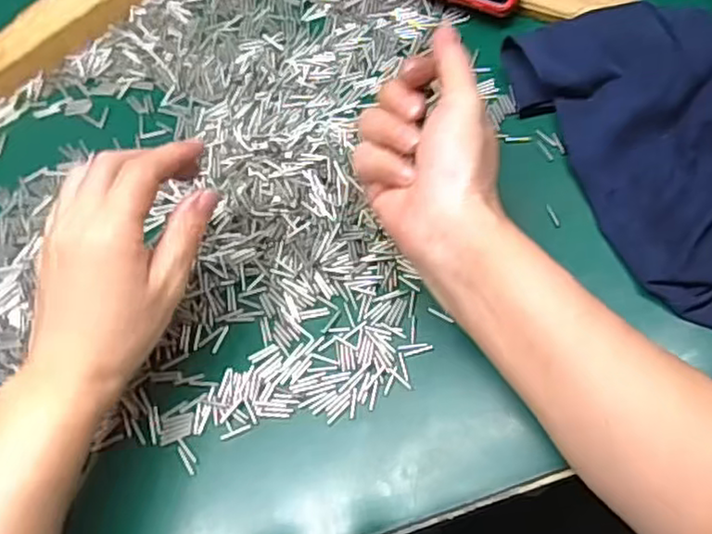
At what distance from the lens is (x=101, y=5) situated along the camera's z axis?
0.546 metres

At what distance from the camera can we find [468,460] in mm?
356

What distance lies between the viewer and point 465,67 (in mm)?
341

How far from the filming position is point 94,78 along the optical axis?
0.535 meters

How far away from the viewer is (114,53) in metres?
0.536

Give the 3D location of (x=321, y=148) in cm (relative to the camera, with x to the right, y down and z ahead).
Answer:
(-2.0, -7.7, 45.6)

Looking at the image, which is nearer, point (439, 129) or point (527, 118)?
point (439, 129)

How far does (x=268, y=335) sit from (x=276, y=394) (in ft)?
0.123

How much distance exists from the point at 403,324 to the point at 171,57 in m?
0.274

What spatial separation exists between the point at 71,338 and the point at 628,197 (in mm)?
309

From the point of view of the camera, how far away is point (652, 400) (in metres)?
0.285

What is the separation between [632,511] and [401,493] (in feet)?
0.401

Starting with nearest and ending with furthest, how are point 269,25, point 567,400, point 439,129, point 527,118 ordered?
1. point 567,400
2. point 439,129
3. point 527,118
4. point 269,25

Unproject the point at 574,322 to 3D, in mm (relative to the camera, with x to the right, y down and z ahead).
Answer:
(103, 26, 302)

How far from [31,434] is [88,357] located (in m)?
0.040

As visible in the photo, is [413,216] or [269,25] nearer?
[413,216]

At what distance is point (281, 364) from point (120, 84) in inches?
10.13

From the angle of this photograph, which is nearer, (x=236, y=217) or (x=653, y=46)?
(x=653, y=46)

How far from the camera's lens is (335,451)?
0.374m

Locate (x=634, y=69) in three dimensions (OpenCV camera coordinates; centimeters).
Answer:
(17.6, -12.5, 40.1)

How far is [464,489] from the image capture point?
0.348 metres

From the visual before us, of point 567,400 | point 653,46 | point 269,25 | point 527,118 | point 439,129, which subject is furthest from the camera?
point 269,25

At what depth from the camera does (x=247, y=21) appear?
532 mm
